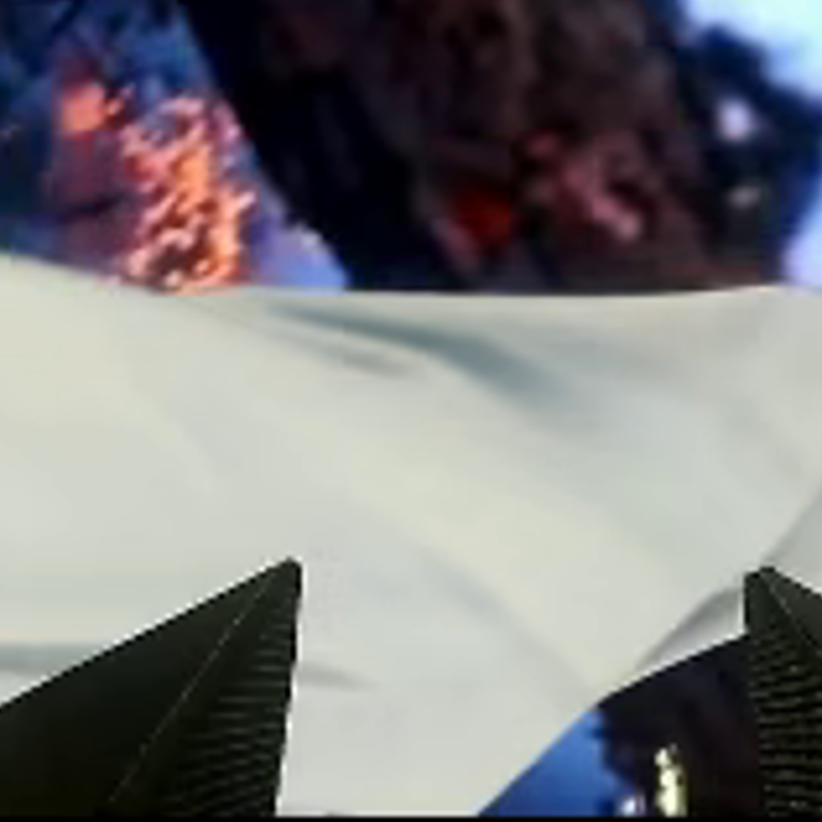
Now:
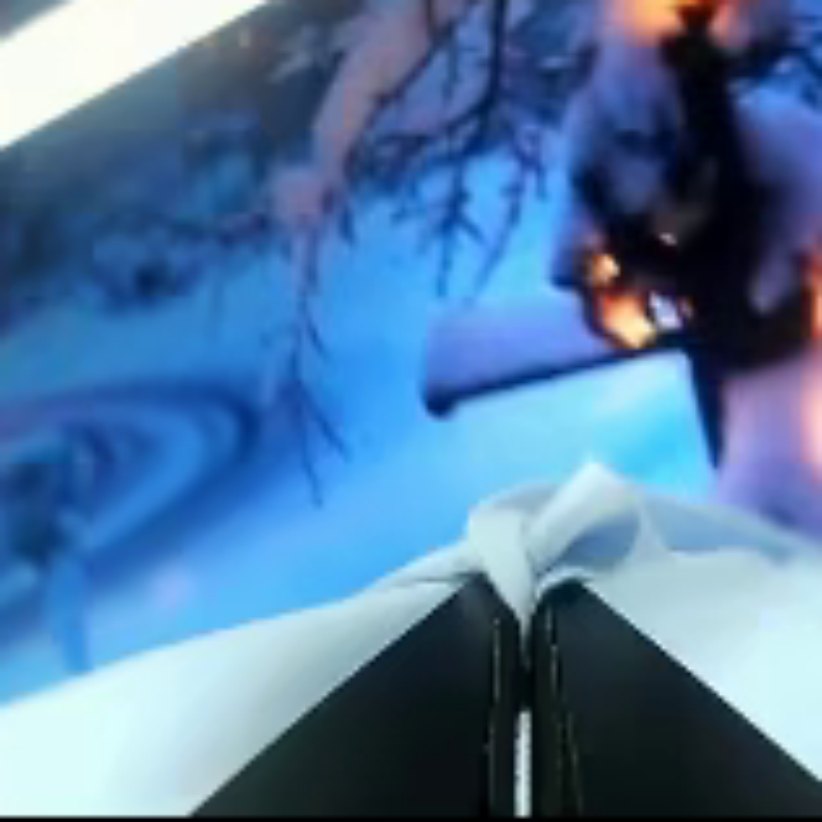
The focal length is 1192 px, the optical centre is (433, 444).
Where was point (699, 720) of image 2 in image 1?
on the gripper
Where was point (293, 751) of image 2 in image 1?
on the gripper
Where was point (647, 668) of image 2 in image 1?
on the gripper
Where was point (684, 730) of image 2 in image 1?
on the gripper
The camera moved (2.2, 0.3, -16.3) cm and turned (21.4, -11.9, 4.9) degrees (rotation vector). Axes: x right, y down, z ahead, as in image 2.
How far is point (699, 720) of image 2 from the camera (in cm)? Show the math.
In image 1: it moves with the camera, so can't triangulate
Depth ~ 12.1 cm
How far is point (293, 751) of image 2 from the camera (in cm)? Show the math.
In image 1: it moves with the camera, so can't triangulate
Depth ~ 11.4 cm
